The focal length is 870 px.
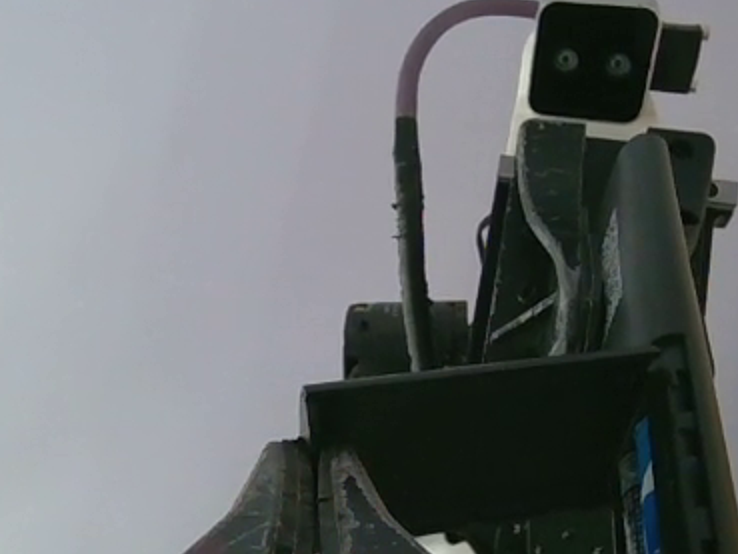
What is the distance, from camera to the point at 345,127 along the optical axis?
0.800 meters

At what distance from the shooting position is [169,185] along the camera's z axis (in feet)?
2.633

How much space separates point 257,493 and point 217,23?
29.70 inches

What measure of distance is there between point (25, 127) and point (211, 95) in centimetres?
17.9

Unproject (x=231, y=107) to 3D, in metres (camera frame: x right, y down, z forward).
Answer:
(-0.128, -0.155, 0.804)

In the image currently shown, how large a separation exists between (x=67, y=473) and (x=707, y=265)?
2.218ft

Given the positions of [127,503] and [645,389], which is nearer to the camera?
[645,389]

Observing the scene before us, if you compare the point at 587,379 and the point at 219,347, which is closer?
the point at 587,379

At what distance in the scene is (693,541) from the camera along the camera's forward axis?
117mm

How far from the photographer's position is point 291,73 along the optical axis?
2.637ft

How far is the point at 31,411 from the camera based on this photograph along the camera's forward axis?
79.8 centimetres

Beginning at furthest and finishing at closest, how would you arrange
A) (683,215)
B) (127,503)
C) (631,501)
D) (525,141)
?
1. (127,503)
2. (525,141)
3. (683,215)
4. (631,501)

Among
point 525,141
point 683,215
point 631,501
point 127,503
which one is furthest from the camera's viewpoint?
point 127,503

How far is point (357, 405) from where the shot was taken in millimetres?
139

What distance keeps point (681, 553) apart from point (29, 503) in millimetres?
789

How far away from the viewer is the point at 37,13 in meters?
0.814

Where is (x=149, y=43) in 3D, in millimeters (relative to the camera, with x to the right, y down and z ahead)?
(-204, -216, 809)

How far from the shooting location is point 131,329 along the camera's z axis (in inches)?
31.43

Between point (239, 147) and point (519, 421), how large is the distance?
68.7 cm

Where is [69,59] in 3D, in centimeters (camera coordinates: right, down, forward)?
(-28.1, -20.3, 81.1)

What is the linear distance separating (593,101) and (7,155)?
2.134 ft

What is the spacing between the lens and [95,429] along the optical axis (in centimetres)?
79.6

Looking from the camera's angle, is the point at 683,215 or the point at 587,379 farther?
the point at 683,215
